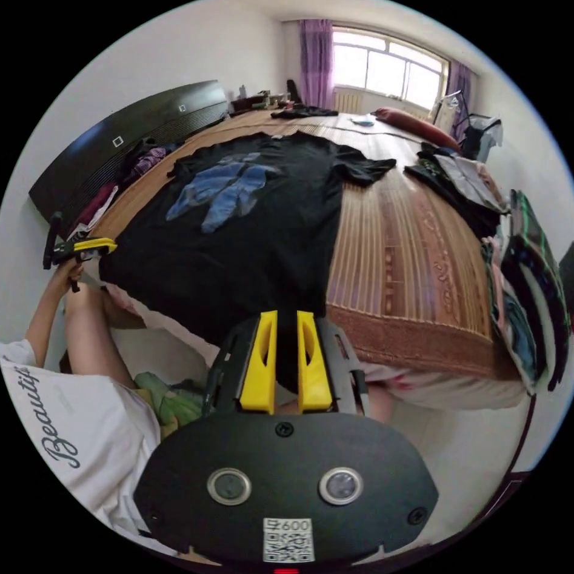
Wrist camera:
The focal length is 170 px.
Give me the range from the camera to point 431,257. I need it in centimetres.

24.7

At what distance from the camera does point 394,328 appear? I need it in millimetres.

213

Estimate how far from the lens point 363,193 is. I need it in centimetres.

37.7

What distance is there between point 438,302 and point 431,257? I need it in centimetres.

9.2

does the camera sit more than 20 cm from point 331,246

yes

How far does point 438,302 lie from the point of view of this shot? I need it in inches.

8.1

